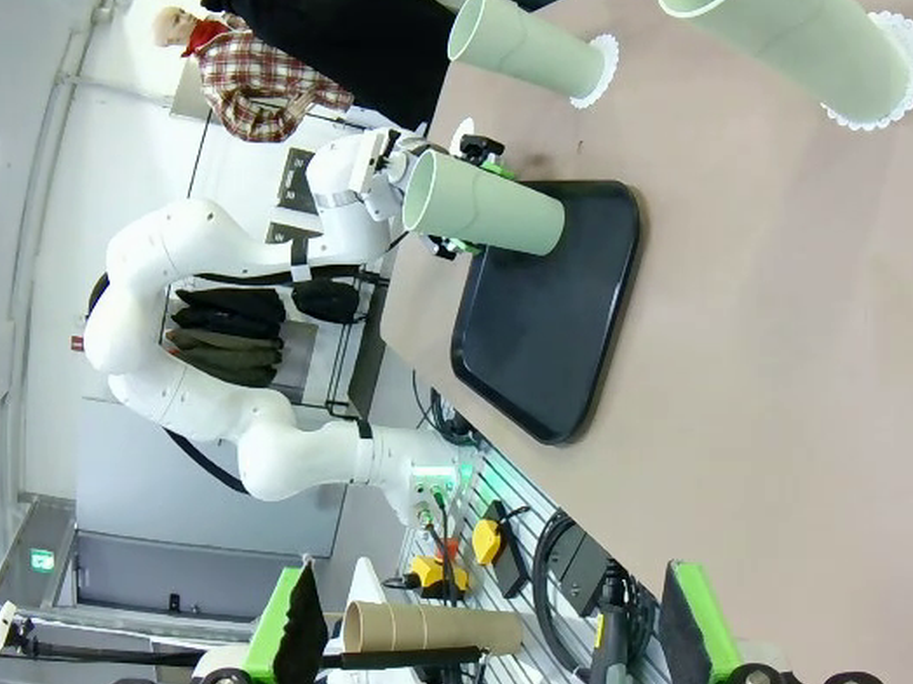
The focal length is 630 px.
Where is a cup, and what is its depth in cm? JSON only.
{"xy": [462, 201], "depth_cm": 59.2}
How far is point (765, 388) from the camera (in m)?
0.396
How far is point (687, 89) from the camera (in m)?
0.494
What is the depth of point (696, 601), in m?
0.114
